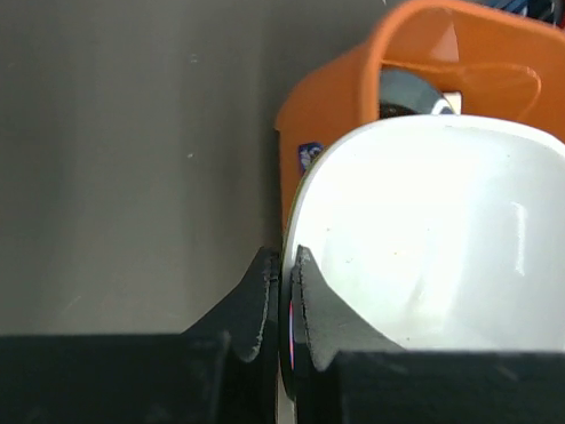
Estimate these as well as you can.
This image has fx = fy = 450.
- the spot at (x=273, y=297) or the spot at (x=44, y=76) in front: The spot at (x=273, y=297).
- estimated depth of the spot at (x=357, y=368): 3 centimeters.
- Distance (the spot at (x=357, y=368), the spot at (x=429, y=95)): 46 centimeters.
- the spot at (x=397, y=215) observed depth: 16 centimeters.
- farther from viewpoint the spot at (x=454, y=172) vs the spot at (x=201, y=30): The spot at (x=201, y=30).
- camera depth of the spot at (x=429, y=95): 45 centimeters.
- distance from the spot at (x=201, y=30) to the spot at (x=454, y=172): 31 centimeters.
